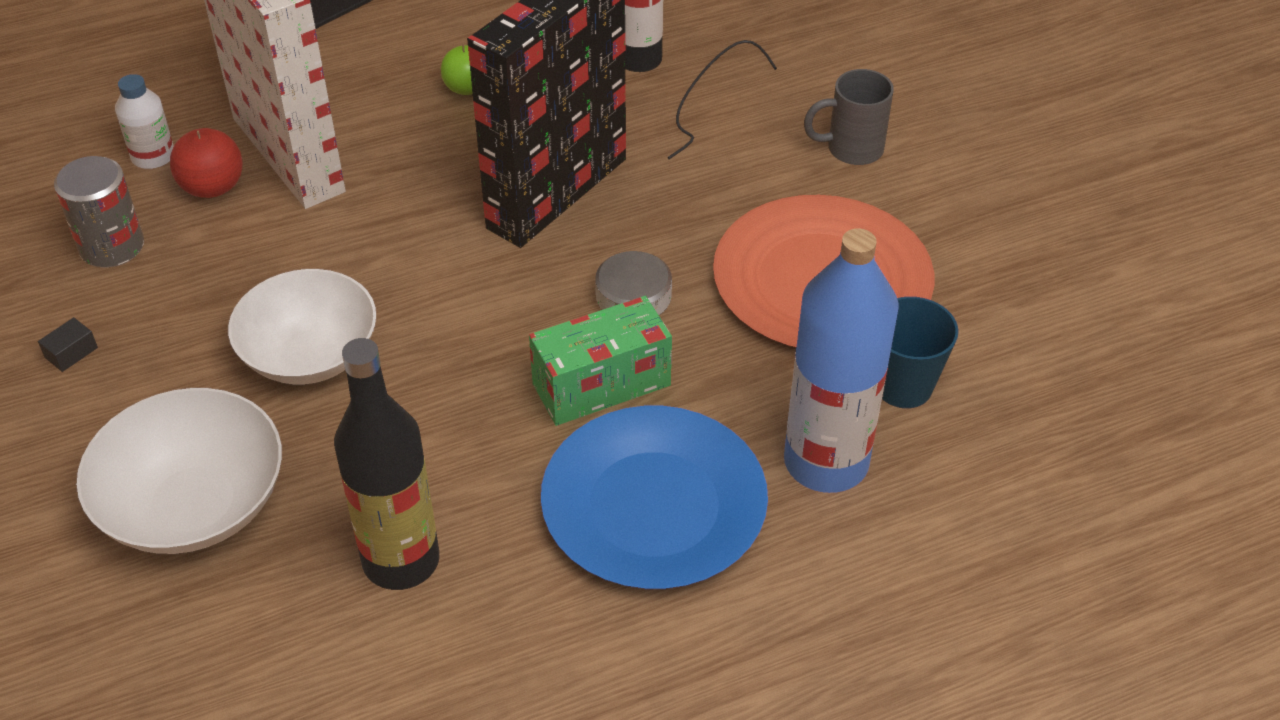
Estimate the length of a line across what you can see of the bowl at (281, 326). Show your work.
Physical size ≈ 15.4 cm
Endpoints: (228, 326), (374, 326)
Size in pixels = 374 - 228 = 146 px
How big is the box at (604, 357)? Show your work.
Physical size ≈ 15.4 cm
Endpoints: (532, 383), (670, 335)
Size in pixels = √((670 - 532)² + (383 - 335)²) = 146 px
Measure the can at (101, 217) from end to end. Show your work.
Physical size ≈ 12.4 cm
Endpoints: (81, 158), (117, 265)
Size in pixels = √((117 - 81)² + (265 - 158)²) = 113 px
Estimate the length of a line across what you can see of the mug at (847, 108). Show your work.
Physical size ≈ 10.9 cm
Endpoints: (840, 160), (854, 70)
Size in pixels = √((854 - 840)² + (160 - 70)²) = 91 px
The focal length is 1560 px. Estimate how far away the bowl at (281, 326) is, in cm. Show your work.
Distance = focal length × physical size / size in pixels = 1560 × 15.4 / 146 = 164.5 cm
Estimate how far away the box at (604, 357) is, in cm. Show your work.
Distance = focal length × physical size / size in pixels = 1560 × 15.4 / 146 = 164.5 cm
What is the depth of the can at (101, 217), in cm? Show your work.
Distance = focal length × physical size / size in pixels = 1560 × 12.4 / 113 = 171.2 cm
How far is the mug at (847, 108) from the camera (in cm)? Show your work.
Distance = focal length × physical size / size in pixels = 1560 × 10.9 / 91 = 186.9 cm
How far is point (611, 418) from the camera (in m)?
1.61
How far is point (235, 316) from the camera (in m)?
1.67
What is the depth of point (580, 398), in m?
1.61
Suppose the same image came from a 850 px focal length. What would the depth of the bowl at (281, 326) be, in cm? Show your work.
Distance = focal length × physical size / size in pixels = 850 × 15.4 / 146 = 89.7 cm
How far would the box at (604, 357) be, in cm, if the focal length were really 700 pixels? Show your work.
Distance = focal length × physical size / size in pixels = 700 × 15.4 / 146 = 73.8 cm
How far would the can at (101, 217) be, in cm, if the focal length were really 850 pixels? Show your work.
Distance = focal length × physical size / size in pixels = 850 × 12.4 / 113 = 93.3 cm
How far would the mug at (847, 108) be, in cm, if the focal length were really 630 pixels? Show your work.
Distance = focal length × physical size / size in pixels = 630 × 10.9 / 91 = 75.5 cm
